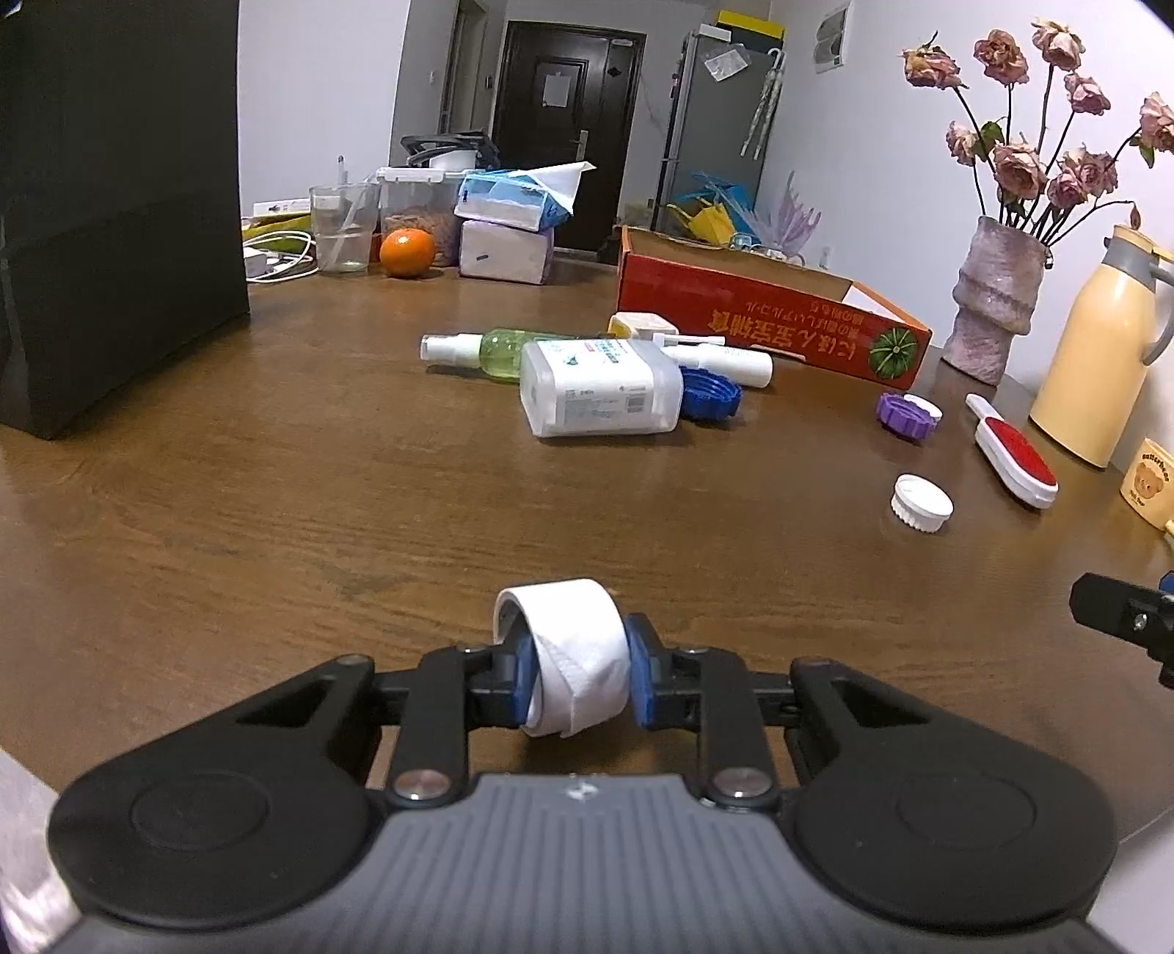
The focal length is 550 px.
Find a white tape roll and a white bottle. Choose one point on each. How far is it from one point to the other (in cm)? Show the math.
White tape roll: pixel (572, 617), depth ≈ 13.5 cm
White bottle: pixel (613, 385), depth ≈ 29.2 cm
Gap in the image plane ≈ 9.0 cm
Depth gap = 29.2 - 13.5 = 15.7 cm
Distance = sqrt(gap in the image plane^2 + depth gap^2) = sqrt(9.0^2 + 15.7^2) = 18.1 cm
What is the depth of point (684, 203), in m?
2.644
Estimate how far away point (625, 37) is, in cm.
344.3
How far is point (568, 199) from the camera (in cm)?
59.1
